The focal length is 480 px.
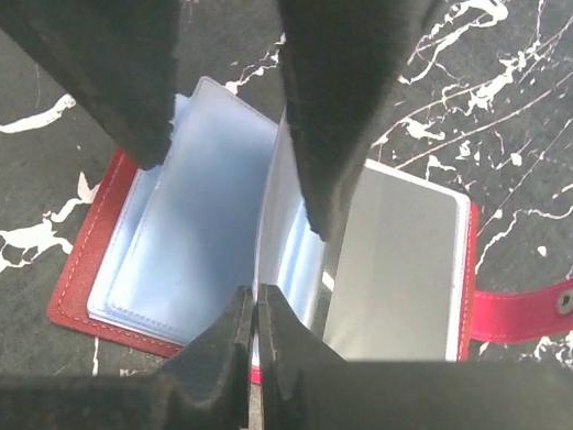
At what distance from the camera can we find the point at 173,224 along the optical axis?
0.17m

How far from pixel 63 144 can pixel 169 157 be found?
0.04 m

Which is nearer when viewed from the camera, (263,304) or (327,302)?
(263,304)

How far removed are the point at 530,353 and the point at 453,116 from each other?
11.9 cm

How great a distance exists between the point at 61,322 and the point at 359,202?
0.12m

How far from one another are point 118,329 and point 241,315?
67 mm

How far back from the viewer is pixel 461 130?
0.25 metres

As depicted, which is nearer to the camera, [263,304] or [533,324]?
[263,304]

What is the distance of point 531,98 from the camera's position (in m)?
0.27

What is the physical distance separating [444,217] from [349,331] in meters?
0.07

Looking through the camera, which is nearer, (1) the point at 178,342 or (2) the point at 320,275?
(1) the point at 178,342

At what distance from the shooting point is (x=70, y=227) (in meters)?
0.17

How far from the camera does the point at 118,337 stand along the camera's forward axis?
160 mm

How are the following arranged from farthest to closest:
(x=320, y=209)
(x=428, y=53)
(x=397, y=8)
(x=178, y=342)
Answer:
(x=428, y=53) > (x=178, y=342) > (x=320, y=209) > (x=397, y=8)

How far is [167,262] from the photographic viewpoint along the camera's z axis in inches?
6.45

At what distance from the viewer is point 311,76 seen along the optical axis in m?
0.08

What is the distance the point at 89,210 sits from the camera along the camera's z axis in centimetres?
17.5

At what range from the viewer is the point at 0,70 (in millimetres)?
189

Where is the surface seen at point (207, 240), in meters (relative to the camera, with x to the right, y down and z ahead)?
(-0.029, 0.009, 0.171)

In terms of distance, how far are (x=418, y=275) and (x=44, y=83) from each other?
0.17 m

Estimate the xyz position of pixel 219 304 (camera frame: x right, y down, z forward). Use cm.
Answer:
(-2.4, 3.1, 16.5)

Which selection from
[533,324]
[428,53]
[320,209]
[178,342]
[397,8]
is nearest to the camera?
[397,8]

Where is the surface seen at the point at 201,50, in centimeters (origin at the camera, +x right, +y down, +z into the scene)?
(-3.9, -7.6, 22.1)
